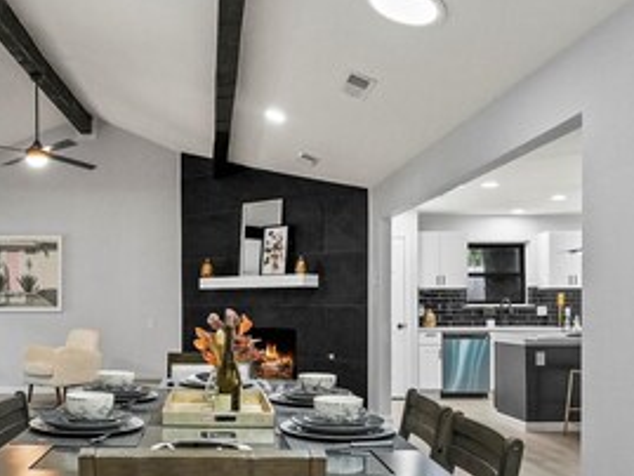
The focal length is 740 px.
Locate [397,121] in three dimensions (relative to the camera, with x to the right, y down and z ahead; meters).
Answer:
(0.52, -0.78, 5.26)

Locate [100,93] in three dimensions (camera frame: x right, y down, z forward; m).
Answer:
(-2.11, -1.39, 7.07)

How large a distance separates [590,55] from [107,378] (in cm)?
238

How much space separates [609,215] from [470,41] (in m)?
1.11

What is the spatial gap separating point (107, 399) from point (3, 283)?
7105 millimetres

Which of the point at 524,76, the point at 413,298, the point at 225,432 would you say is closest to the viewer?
the point at 225,432

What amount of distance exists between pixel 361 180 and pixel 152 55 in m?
2.73

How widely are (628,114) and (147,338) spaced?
6.51m

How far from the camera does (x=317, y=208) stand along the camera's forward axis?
8.00m

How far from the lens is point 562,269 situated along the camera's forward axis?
9.63 m

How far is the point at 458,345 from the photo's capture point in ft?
29.7

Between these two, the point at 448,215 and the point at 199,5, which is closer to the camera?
the point at 199,5

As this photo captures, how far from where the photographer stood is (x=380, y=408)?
24.7 ft

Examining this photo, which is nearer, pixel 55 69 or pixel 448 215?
pixel 55 69

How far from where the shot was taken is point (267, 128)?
6463 mm

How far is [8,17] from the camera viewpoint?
5.11m

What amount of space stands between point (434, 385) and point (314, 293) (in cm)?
231

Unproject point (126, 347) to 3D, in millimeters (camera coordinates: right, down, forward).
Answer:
(-2267, 1299, 8436)

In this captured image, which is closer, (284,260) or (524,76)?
(524,76)

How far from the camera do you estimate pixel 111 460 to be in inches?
47.1

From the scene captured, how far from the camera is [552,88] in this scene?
144 inches

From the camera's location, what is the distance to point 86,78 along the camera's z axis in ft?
21.9

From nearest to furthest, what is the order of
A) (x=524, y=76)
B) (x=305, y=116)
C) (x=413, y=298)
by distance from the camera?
(x=524, y=76), (x=305, y=116), (x=413, y=298)
